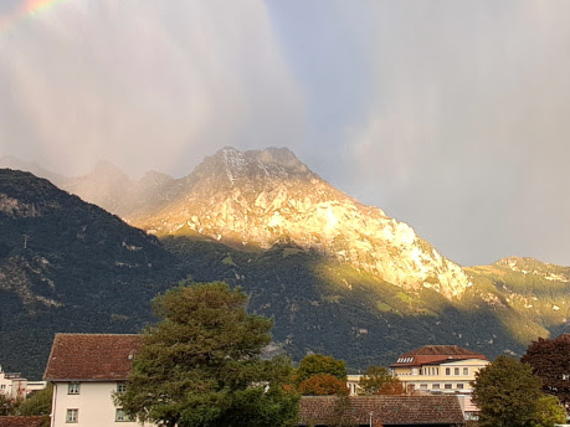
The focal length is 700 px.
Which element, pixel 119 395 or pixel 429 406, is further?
pixel 429 406

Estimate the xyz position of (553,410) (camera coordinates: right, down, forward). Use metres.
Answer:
(24.63, 18.04, 62.25)

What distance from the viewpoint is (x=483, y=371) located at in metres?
62.7

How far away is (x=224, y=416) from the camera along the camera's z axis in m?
50.3

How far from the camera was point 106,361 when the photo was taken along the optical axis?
60846mm

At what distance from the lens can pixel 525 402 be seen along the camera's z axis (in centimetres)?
5872

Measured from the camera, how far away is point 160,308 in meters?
52.1

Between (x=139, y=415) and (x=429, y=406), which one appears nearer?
(x=139, y=415)

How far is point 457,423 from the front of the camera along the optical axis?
65318 millimetres

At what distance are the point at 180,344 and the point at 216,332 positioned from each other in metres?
2.50

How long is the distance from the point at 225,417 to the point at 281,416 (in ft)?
23.3

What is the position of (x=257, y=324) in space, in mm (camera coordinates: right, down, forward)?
(-1675, 7837, 50963)

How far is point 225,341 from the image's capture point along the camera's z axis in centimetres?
4871

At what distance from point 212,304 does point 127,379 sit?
39.0ft

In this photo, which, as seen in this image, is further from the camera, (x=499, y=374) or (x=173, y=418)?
(x=499, y=374)

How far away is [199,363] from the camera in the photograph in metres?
49.3

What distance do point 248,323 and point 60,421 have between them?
724 inches

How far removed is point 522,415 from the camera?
58.6 m

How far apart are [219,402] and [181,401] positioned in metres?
2.35

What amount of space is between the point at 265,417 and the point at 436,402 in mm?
21137

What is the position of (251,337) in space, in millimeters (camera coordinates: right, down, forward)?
(-2069, 8556, 50145)
